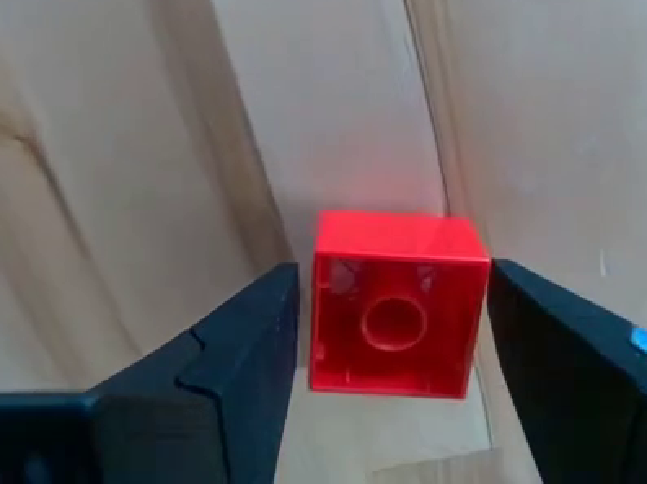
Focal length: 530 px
Query: What's the distance between the gripper's fingertips and the glossy red block? Tell me briefly.
Result: Estimated at 1.4 cm.
